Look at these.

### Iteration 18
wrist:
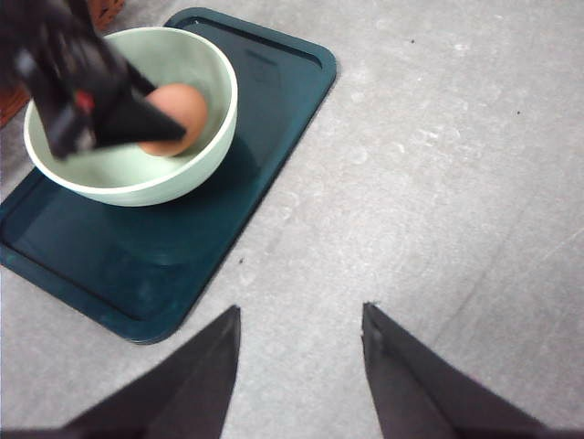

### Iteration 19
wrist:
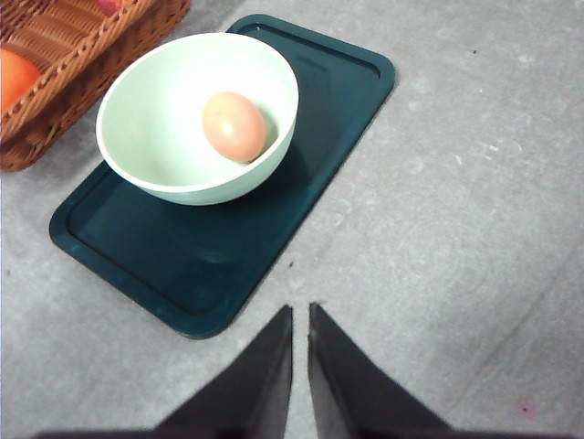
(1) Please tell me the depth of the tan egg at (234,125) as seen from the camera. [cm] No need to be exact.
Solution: 28 cm
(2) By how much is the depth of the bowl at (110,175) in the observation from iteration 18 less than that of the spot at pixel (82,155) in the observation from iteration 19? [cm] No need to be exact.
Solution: 5 cm
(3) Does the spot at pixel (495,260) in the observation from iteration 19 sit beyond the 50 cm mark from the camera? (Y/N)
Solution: N
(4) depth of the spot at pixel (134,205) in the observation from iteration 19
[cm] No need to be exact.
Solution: 31 cm
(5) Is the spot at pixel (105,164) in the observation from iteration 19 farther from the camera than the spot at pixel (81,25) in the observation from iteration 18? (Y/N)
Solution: Y
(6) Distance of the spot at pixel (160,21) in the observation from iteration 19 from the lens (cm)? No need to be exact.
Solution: 38 cm
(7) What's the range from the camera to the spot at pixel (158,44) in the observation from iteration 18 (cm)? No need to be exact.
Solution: 29 cm
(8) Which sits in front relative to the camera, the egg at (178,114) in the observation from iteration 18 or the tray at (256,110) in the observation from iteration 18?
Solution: The egg
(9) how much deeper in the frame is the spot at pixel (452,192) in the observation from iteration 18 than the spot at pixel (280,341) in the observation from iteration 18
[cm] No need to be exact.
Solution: 4 cm
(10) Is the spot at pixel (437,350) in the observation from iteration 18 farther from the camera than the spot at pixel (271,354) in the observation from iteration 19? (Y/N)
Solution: Y
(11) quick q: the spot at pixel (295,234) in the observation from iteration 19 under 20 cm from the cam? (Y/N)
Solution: N
